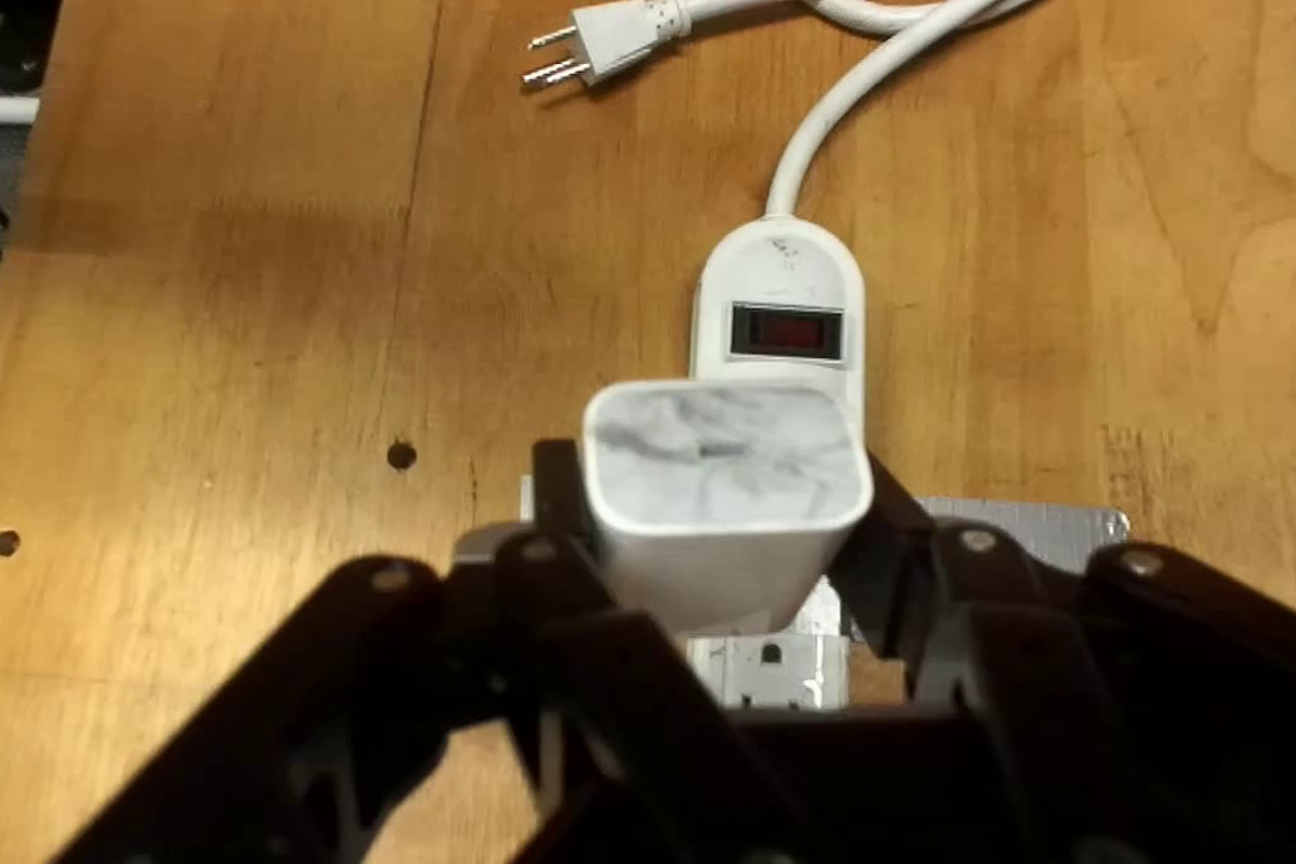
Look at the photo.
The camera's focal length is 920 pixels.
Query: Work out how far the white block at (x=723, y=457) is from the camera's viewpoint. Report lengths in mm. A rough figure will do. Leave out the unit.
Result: 142
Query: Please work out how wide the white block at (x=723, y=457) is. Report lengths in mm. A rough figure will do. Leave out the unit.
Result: 43
